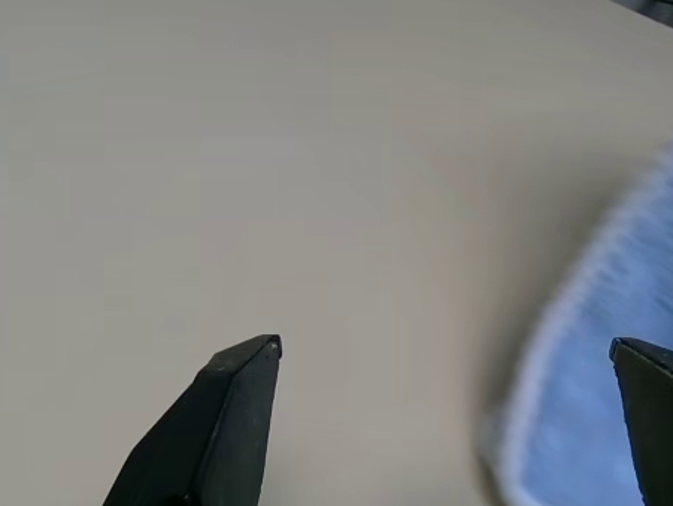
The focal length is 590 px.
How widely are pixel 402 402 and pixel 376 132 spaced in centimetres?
21.0

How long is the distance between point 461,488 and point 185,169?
0.21 metres

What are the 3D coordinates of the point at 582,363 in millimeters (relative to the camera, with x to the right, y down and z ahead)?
(92, 41, 212)

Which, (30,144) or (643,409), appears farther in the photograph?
(30,144)

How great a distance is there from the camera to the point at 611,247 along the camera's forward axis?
20.0 centimetres

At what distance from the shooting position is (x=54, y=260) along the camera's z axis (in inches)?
9.92

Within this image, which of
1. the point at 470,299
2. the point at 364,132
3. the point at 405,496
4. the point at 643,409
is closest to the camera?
the point at 643,409

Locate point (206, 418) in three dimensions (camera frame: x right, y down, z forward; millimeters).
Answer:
(-19, 25, 88)

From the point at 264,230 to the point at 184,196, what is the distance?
4.7cm

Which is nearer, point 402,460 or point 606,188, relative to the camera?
point 402,460

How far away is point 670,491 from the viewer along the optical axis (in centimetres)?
8.5

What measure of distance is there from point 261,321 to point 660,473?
165 mm

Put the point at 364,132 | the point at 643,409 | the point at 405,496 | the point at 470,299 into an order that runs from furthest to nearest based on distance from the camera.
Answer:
the point at 364,132, the point at 470,299, the point at 405,496, the point at 643,409

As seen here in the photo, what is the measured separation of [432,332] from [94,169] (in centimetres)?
18.9

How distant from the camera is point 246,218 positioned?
0.29 metres

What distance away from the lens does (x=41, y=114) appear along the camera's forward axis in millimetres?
348

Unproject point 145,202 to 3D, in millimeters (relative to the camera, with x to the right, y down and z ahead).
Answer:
(-89, -23, 290)

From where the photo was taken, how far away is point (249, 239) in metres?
0.27

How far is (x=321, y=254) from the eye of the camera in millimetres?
270

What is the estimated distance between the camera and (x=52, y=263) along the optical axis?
25.0cm

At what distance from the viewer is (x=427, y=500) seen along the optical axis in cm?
17.7

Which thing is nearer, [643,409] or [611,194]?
[643,409]

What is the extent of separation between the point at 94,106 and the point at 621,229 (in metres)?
0.30
